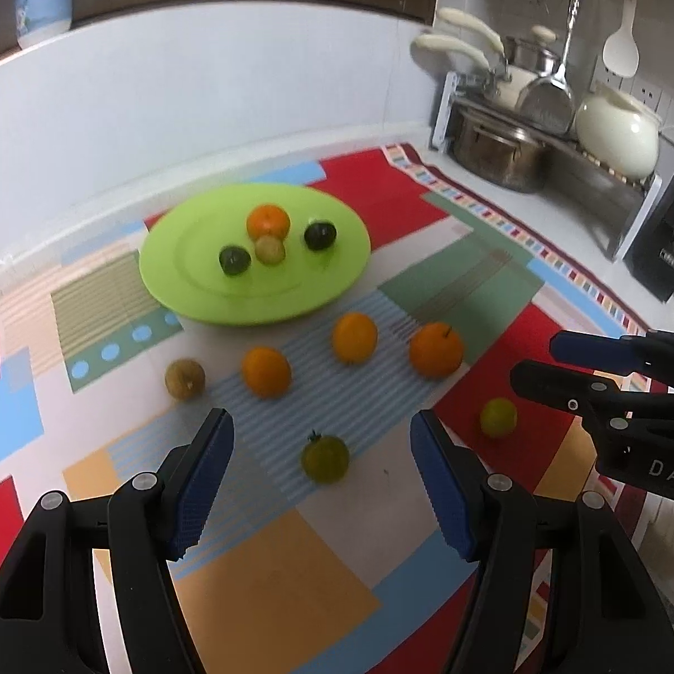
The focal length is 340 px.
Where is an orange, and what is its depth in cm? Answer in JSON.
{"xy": [265, 367], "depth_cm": 21.2}
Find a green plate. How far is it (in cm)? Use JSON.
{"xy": [181, 272], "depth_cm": 28.7}
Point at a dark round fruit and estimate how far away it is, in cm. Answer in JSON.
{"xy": [321, 234], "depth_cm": 30.7}
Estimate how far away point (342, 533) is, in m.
0.171
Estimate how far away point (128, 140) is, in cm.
27.2
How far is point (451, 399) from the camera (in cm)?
23.4
